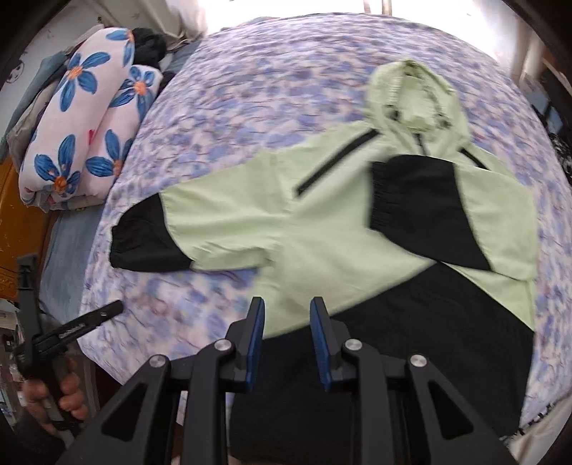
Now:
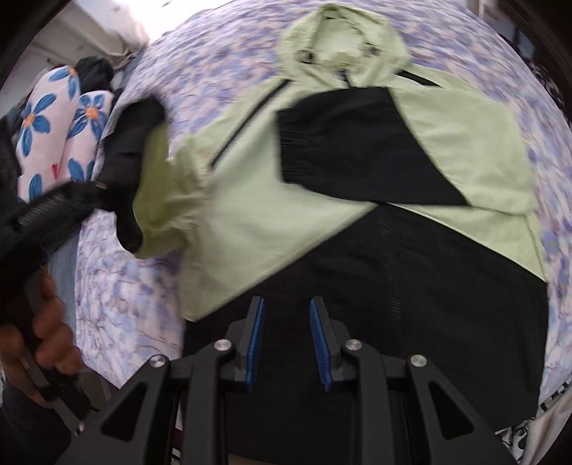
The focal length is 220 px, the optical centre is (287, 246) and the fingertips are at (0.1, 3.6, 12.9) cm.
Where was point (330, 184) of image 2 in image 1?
[404, 238]
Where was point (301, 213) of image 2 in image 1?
[380, 257]
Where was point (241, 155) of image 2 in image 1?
[332, 191]
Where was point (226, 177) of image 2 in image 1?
[315, 208]
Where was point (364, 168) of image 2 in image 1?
[430, 231]
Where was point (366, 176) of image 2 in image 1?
[428, 237]
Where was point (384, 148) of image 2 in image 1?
[445, 217]
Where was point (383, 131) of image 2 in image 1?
[444, 202]
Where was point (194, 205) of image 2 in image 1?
[278, 226]
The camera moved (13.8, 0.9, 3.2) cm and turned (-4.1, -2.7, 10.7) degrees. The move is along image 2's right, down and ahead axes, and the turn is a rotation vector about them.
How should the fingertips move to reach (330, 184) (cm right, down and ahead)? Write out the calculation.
Match in image 1: (404, 238)
Lens distortion: too large to triangulate
Depth by eye ≈ 25.9 cm
Right of the camera ≈ 5.3 cm
Down from the camera ≈ -7.6 cm
Offset = (right, down, depth) - fingertips = (5.3, -7.6, 25.9) - (0.1, 3.6, 12.9) = (5.2, -11.2, 13.0) cm
If I closed now, would that point be between the fingertips? no
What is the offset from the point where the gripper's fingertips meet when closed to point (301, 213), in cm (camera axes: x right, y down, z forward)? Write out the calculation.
Match in image 1: (380, 257)
Lens distortion: too large to triangulate
Depth by eye ≈ 27.2 cm
Right of the camera = (x - centre x) × depth / focal length = (301 - 287) × 27.2 / 220 = 1.7 cm
Down from the camera = (y - centre y) × depth / focal length = (213 - 246) × 27.2 / 220 = -4.1 cm
Offset = (right, down, depth) - fingertips = (1.7, -4.1, 27.2) - (0.1, 3.6, 12.9) = (1.6, -7.7, 14.3) cm
If I closed now, would that point be between the fingertips? no
